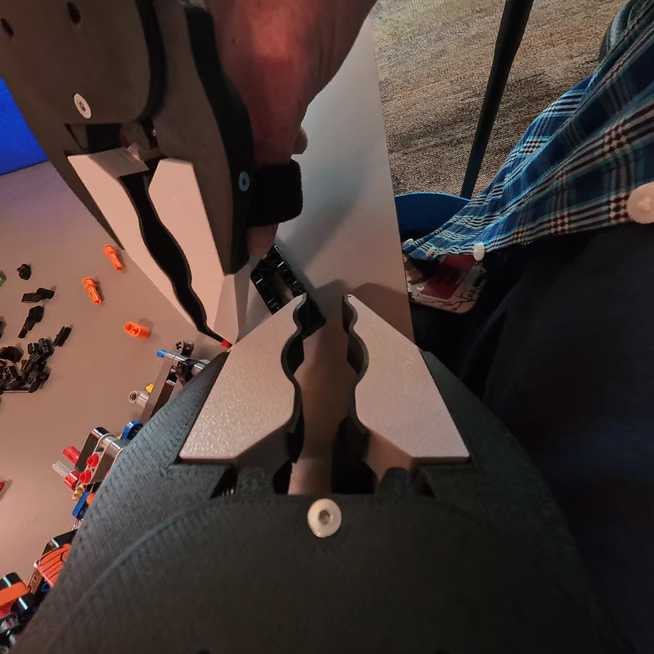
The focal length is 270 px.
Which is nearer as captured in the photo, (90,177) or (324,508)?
(324,508)

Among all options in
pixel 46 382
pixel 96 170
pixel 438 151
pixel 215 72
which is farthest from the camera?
pixel 438 151

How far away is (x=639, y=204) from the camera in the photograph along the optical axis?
8.0cm

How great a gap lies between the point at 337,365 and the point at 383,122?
155 millimetres

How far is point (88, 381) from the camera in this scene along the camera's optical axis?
19.8 cm

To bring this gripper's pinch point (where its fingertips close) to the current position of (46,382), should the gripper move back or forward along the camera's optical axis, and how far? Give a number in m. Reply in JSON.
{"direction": "forward", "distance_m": 0.058}

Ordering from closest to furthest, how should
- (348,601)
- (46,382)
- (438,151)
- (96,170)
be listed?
1. (348,601)
2. (96,170)
3. (46,382)
4. (438,151)

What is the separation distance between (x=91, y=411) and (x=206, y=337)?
0.331 feet

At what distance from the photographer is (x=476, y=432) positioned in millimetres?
68

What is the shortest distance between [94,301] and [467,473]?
261mm

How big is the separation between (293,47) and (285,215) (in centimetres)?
5.3

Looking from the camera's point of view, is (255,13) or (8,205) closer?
(255,13)

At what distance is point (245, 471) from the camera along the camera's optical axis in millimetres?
59

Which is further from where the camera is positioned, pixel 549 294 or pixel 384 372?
pixel 549 294

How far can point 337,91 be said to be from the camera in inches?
7.60

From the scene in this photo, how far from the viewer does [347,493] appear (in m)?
0.132

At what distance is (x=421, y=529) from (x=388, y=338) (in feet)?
0.204

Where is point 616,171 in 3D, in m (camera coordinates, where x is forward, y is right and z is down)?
(0.084, 0.089, -0.048)

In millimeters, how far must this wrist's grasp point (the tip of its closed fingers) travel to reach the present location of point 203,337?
88

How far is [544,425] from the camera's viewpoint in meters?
0.097

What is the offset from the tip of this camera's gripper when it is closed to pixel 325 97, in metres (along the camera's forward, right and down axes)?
(0.044, -0.001, -0.147)

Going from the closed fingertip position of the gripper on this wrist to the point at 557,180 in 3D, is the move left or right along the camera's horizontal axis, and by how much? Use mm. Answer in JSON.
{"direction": "right", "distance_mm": 88}

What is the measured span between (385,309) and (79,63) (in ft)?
0.450

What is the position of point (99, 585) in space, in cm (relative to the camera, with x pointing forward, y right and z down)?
(4.2, -3.5, 3.9)

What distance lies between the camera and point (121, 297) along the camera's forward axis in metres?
0.209

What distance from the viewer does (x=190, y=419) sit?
7.1 cm

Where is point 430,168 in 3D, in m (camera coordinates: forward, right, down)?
(0.978, 0.370, -0.564)
